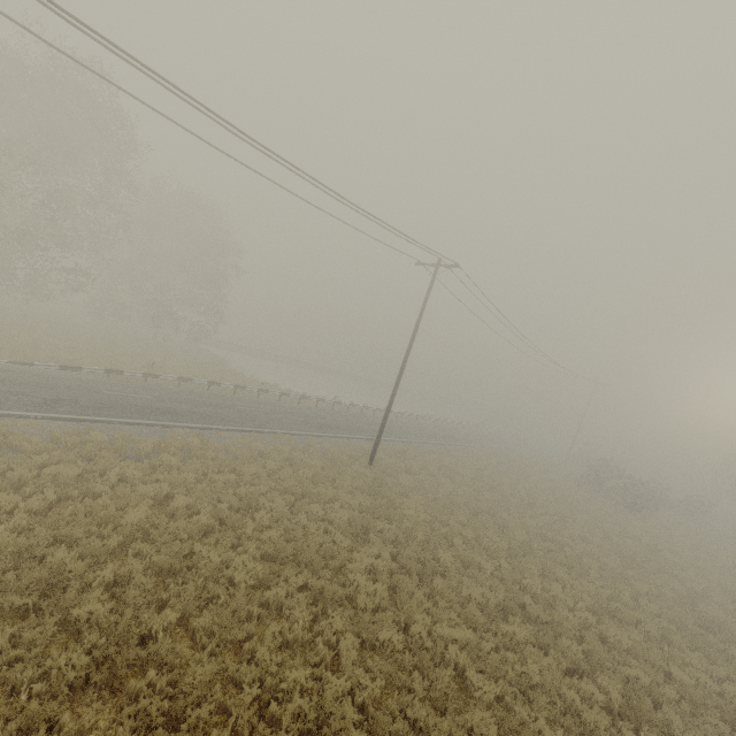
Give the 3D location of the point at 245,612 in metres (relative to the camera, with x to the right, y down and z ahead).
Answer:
(-2.58, 5.15, 7.76)

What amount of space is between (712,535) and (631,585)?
26321mm

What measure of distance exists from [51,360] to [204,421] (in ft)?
36.3

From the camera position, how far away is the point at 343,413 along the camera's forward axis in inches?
1323

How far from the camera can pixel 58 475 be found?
10.4 m

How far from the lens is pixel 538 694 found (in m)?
7.99

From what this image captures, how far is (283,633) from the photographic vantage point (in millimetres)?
7668

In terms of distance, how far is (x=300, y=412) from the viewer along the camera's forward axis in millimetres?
28109

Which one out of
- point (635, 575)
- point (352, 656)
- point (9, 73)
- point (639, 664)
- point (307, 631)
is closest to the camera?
point (352, 656)

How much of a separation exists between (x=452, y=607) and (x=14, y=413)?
53.4 feet

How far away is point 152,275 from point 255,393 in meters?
21.2

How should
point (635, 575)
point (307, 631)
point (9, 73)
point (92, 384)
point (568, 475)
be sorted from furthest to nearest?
point (568, 475)
point (9, 73)
point (92, 384)
point (635, 575)
point (307, 631)

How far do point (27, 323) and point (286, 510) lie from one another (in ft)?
95.1

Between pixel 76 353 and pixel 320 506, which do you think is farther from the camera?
pixel 76 353

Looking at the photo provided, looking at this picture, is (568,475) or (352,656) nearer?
(352,656)

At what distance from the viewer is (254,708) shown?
232 inches

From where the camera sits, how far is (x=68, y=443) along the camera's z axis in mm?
12172

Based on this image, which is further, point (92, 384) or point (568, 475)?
point (568, 475)

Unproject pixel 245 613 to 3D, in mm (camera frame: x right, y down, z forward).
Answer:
(-2577, 5165, 7742)

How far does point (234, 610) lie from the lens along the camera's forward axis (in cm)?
794

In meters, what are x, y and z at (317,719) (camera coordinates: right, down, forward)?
(-0.85, 5.94, 6.22)
